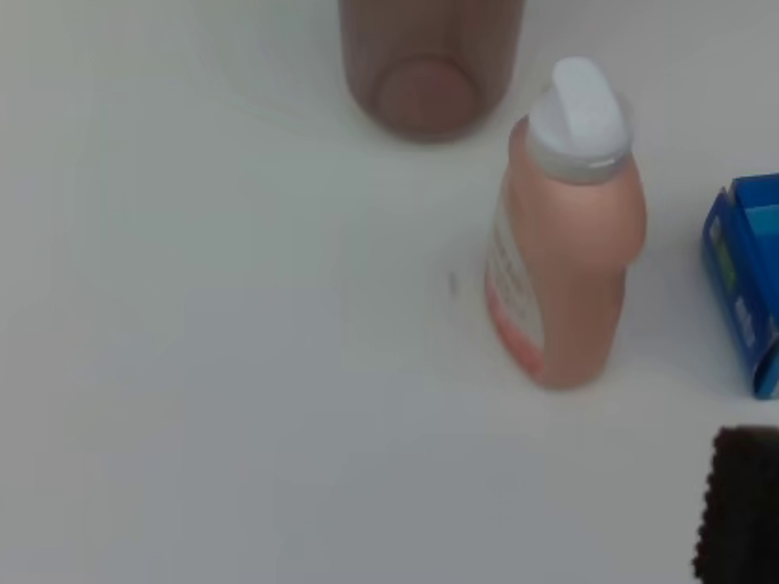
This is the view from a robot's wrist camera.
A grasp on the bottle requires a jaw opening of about 1.8 inches.
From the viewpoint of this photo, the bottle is 12.5 inches away.
